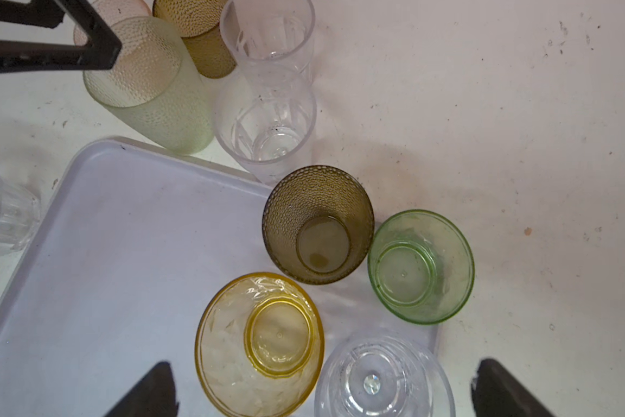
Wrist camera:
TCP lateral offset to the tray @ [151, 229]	158 millimeters left.
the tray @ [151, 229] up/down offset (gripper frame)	118 millimeters down.
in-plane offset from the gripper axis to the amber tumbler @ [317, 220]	2 millimeters right; 106 millimeters down.
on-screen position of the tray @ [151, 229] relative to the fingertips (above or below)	Above.
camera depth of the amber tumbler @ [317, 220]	347 millimeters.
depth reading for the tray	354 millimeters.
